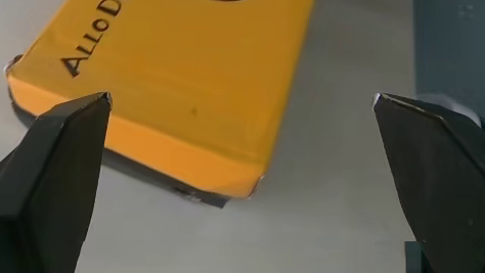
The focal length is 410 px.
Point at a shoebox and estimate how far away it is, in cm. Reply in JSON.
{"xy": [179, 14], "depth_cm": 21.8}
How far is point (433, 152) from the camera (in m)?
0.076
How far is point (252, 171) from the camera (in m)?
0.182
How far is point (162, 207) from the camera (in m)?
0.235
